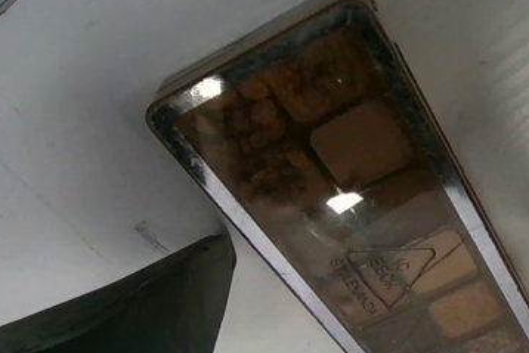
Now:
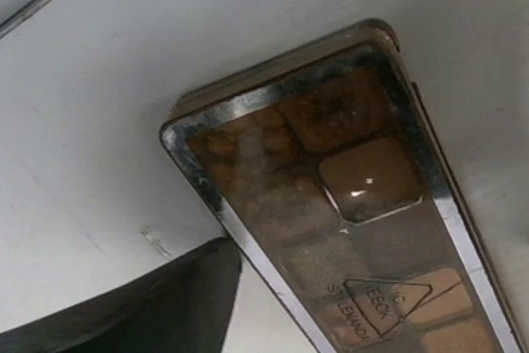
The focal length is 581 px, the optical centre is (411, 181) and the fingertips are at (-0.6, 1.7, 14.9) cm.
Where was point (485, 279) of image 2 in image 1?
[486, 236]
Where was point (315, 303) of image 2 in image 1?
[320, 281]
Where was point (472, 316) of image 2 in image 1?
[477, 279]
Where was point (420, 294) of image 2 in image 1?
[423, 259]
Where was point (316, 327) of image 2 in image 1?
[324, 305]
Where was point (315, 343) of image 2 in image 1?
[324, 323]
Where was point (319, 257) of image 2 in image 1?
[320, 232]
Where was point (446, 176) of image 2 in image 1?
[437, 132]
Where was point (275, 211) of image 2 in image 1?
[270, 188]
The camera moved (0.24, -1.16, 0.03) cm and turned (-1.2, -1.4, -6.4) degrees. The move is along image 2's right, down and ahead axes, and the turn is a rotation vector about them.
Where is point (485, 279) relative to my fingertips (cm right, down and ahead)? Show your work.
Same point in image 1: (486, 236)
Lens distortion: small
Without the rotation = (486, 236) rotated by (1.2, 1.4, 6.4) degrees = (494, 233)
Disparity in y = 233 - 279 = -46 px
Pixels from centre = 233 - 181 = 52 px
Depth = (focal length · move down - pixels from centre · move ahead) / disparity = (581 · (-1.16) - 52 · 0.03) / (-46) = (-673.96 - 1.56) / (-46) = -675.52 / (-46) = 14.7 cm
Right of the camera = (x - centre x) · depth / focal length = (485 - 411) · 14.7 / 581 = 1.9 cm
Down from the camera = (y - centre y) · depth / focal length = (279 - 181) · 14.7 / 581 = 2.5 cm
From the fingertips = (right, down, depth) - fingertips = (1.9, 2.5, 14.7) - (-0.6, 1.7, 14.9) = (2.5, 0.8, -0.2) cm
Would closing now pinch that exact spot? maybe
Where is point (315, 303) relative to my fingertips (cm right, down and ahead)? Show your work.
Same point in image 1: (320, 281)
Lens distortion: small
Without the rotation = (320, 281) rotated by (1.2, 1.4, 6.4) degrees = (325, 258)
Disparity in y = 258 - 303 = -45 px
Pixels from centre = 258 - 181 = 77 px
Depth = (focal length · move down - pixels from centre · move ahead) / disparity = (581 · (-1.16) - 77 · 0.03) / (-45) = (-673.96 - 2.31) / (-45) = -676.27 / (-45) = 15.0 cm
Right of the camera = (x - centre x) · depth / focal length = (315 - 411) · 15.0 / 581 = -2.5 cm
Down from the camera = (y - centre y) · depth / focal length = (303 - 181) · 15.0 / 581 = 3.1 cm
From the fingertips = (right, down, depth) - fingertips = (-2.5, 3.1, 15.0) - (-0.6, 1.7, 14.9) = (-1.9, 1.4, 0.1) cm
Would closing now pinch that exact spot? maybe
